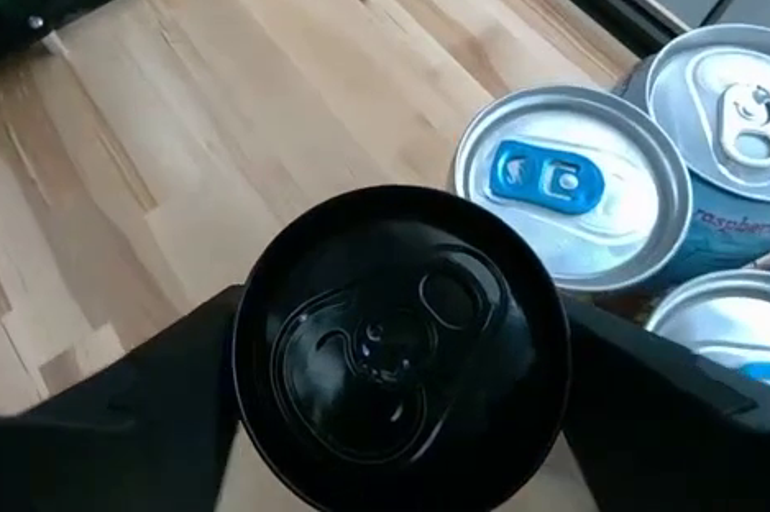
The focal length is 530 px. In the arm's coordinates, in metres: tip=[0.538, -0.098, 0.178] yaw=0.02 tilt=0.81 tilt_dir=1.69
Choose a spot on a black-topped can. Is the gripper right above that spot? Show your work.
Black-topped can: pixel (391, 338)
Going straight down, the gripper lands at: (407, 306)
Gap right in the picture ≈ -0.003 m
Gap up in the picture ≈ -0.011 m
Picture right, in the arm's axes = (cos(yaw), sin(yaw)) = (cos(0.02), sin(0.02)) = (1.000, 0.020)
Picture up, in the arm's axes = (-sin(yaw), cos(yaw)) = (-0.020, 1.000)
Move = gap right × picture right + gap up × picture up = -0.003 × (1.000, 0.020) + (-0.011) × (-0.020, 1.000) = (-0.003, -0.011) m
New position = tip + move = (0.538, -0.098) + (-0.003, -0.011) = (0.535, -0.109) m
Distance to move = √((-0.003)² + (-0.011)²) = 0.011 m
Lined up (within 0.02 m)? 0.011 < 0.02, so yes
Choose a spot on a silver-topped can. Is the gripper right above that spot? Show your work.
Silver-topped can: pixel (757, 102)
Going straight down, the gripper lands at: (407, 306)
Gap right in the picture ≈ 0.092 m
Gap up in the picture ≈ 0.056 m
Picture right, in the arm's axes = (cos(yaw), sin(yaw)) = (cos(0.02), sin(0.02)) = (1.000, 0.020)
Picture up, in the arm's axes = (-sin(yaw), cos(yaw)) = (-0.020, 1.000)
Move = gap right × picture right + gap up × picture up = 0.092 × (1.000, 0.020) + 0.056 × (-0.020, 1.000) = (0.091, 0.058) m
New position = tip + move = (0.538, -0.098) + (0.091, 0.058) = (0.629, -0.040) m
Distance to move = √(0.091² + 0.058²) = 0.108 m
Lined up (within 0.02 m)? 0.108 ≥ 0.02, so no
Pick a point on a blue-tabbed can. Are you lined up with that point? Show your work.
Blue-tabbed can: pixel (573, 204)
Going straight down, the gripper lands at: (407, 306)
Gap right in the picture ≈ 0.037 m
Gap up in the picture ≈ 0.022 m
Picture right, in the arm's axes = (cos(yaw), sin(yaw)) = (cos(0.02), sin(0.02)) = (1.000, 0.020)
Picture up, in the arm's axes = (-sin(yaw), cos(yaw)) = (-0.020, 1.000)
Move = gap right × picture right + gap up × picture up = 0.037 × (1.000, 0.020) + 0.022 × (-0.020, 1.000) = (0.037, 0.023) m
New position = tip + move = (0.538, -0.098) + (0.037, 0.023) = (0.575, -0.075) m
Distance to move = √(0.037² + 0.023²) = 0.044 m
Lined up (within 0.02 m)? 0.044 ≥ 0.02, so no
